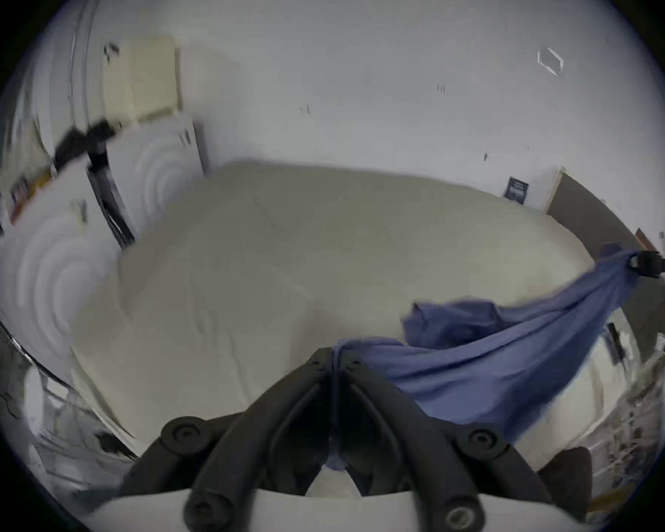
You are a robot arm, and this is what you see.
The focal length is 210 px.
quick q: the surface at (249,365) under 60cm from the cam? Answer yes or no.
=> Yes.
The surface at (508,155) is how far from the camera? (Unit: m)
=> Close to 0.790m.
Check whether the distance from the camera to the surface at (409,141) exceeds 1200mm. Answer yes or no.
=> No.
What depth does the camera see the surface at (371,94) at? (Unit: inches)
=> It's roughly 29.6in from the lens.
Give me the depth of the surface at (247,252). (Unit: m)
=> Maybe 0.485m.
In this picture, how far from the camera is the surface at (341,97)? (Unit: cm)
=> I'd say 78.1cm.
